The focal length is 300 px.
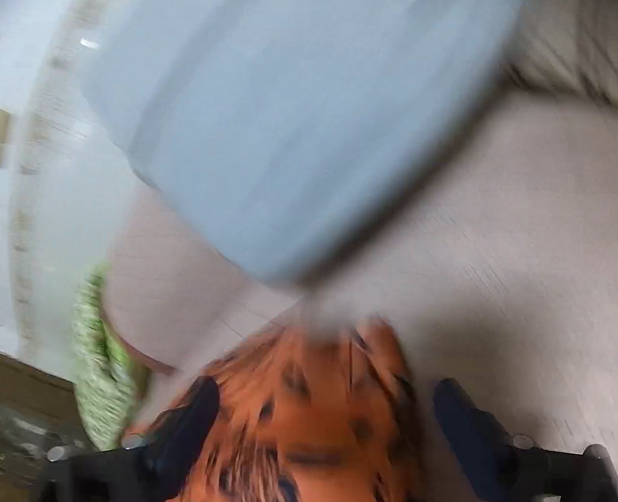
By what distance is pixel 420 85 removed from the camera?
16.2 cm

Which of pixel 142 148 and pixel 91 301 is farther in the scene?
pixel 91 301

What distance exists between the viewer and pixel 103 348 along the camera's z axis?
0.568 meters

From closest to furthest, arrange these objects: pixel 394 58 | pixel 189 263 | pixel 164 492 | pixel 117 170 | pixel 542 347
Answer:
1. pixel 164 492
2. pixel 542 347
3. pixel 394 58
4. pixel 189 263
5. pixel 117 170

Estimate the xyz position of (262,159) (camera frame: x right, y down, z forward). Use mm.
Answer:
(-32, -64, 200)

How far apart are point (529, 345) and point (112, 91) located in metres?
0.418

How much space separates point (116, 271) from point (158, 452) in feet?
1.644

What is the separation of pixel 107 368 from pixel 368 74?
2.376ft

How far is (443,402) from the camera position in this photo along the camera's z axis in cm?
9.2

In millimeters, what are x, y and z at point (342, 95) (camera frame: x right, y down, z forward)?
(21, -102, 177)

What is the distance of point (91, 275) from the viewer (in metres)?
0.664

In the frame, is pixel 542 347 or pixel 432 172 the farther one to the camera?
pixel 432 172

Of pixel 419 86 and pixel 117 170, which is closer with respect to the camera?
pixel 419 86

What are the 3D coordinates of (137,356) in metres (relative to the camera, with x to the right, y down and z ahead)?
(-0.357, 0.205, 0.520)

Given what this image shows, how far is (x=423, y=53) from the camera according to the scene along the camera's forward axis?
0.156m

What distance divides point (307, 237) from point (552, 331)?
15.5 cm

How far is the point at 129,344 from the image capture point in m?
0.509

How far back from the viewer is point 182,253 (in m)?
0.404

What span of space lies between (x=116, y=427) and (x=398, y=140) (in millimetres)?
840

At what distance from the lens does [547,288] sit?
113 millimetres

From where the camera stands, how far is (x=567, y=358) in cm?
8.9

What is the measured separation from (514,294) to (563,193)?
0.234 feet

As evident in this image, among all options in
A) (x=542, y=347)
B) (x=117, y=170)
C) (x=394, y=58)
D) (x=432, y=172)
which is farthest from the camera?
(x=117, y=170)
